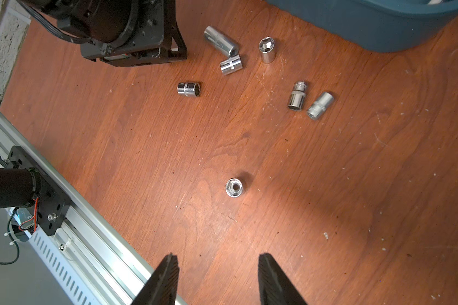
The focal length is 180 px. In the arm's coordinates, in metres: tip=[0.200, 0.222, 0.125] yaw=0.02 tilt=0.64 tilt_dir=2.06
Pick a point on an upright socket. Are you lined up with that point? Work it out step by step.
Upright socket: at (234, 187)
Spot straight below the gripper: (255, 221)
Error right in the image ≈ -0.022 m
Error up in the image ≈ 0.034 m
Image right, in the arm's axes = (cos(yaw), sin(yaw)) = (cos(0.02), sin(0.02)) = (1.000, 0.020)
Image up, in the arm's axes = (-sin(yaw), cos(yaw)) = (-0.020, 1.000)
Move = error right * image right + error up * image up = -0.022 * (1.000, 0.020) + 0.034 * (-0.020, 1.000) = (-0.023, 0.034) m
Target = tip + move = (0.200, 0.222) + (-0.023, 0.034) = (0.177, 0.256) m
Distance to move = sqrt((-0.023)^2 + 0.034^2) = 0.041 m
Lined up (within 0.02 m)? 0.041 >= 0.02, so no
